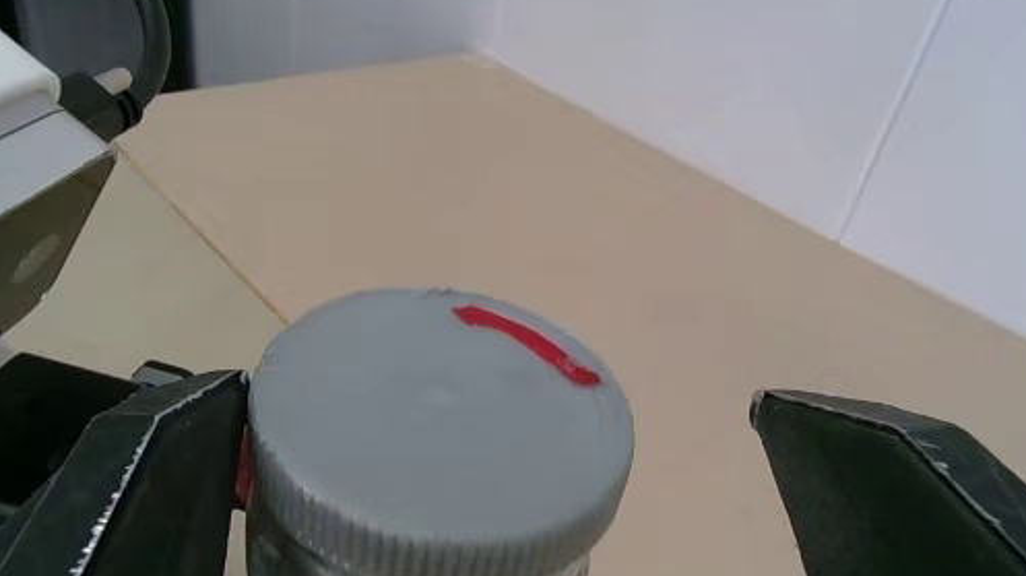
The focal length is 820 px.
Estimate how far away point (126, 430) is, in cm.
7.3
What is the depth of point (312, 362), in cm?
9.8
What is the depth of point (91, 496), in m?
0.066
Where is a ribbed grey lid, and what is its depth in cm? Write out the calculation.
Position in the image: (440, 457)
Opposite edges: (252, 441), (632, 441)
Apparent size = 632 - 252 = 380 px
Physical size ≈ 4.2 cm
Distance from the camera = focal length × physical size / apparent size = 820 × 4.2 / 380 = 9.1 cm
